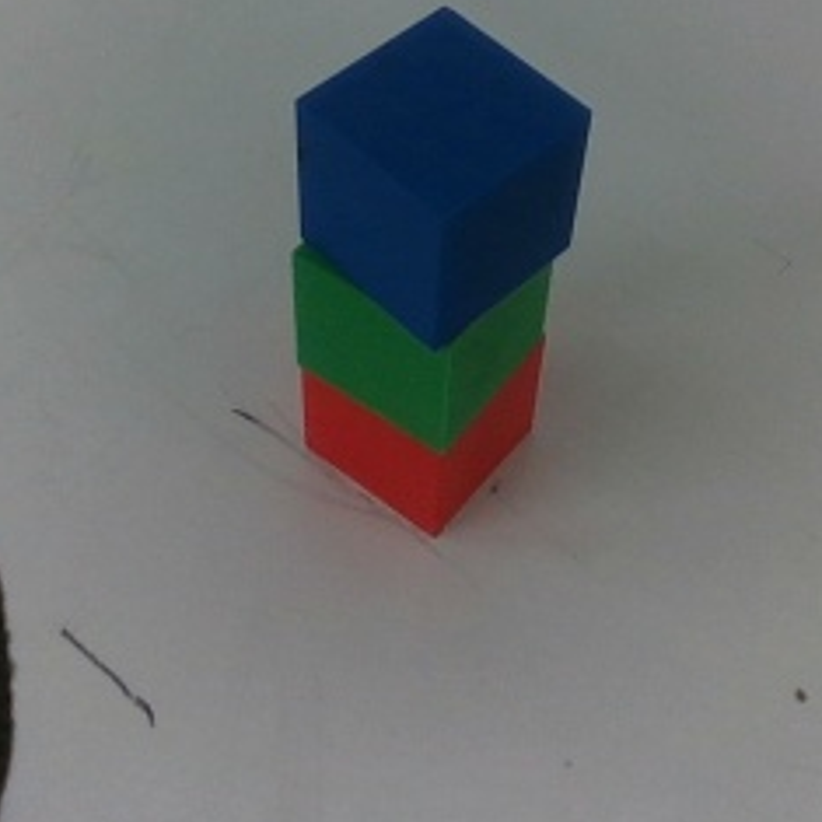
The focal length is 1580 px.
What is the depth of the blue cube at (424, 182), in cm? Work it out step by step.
Actual span ≈ 6.6 cm
Endpoints: (343, 274), (527, 67)
Span in pixels = √((527 − 343)² + (274 − 67)²) = 277 px
Distance = focal length × actual span ÷ span in pixels = 1580 × 6.6 ÷ 277 = 37.6 cm
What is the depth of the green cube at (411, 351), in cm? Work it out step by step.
Actual span ≈ 5.8 cm
Endpoints: (300, 340), (520, 363)
Span in pixels = √((520 − 300)² + (363 − 340)²) = 221 px
Distance = focal length × actual span ÷ span in pixels = 1580 × 5.8 ÷ 221 = 41.5 cm
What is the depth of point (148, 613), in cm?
43.6
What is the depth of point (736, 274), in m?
0.526
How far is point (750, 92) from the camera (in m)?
0.583
